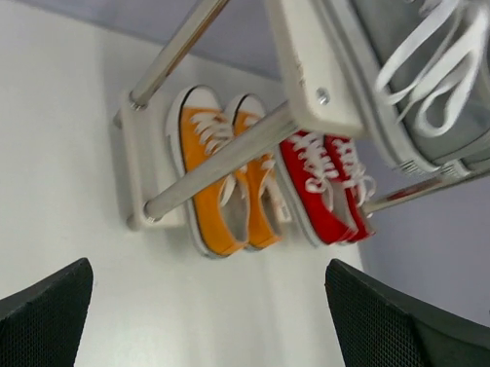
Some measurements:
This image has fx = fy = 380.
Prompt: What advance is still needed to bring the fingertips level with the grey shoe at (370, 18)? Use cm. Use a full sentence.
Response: Ignoring sideways offset, the grey shoe at (370, 18) is ahead of the fingertips along the approach axis by 19.2 cm.

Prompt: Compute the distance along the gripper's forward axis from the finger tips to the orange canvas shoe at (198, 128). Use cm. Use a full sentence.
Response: The gripper's remaining advance to be level with the orange canvas shoe at (198, 128) is 34.0 cm.

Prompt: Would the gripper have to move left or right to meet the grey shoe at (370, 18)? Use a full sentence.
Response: The lateral correction needed for the grey shoe at (370, 18) is to the right.

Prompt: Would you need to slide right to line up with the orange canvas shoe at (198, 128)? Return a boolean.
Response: false

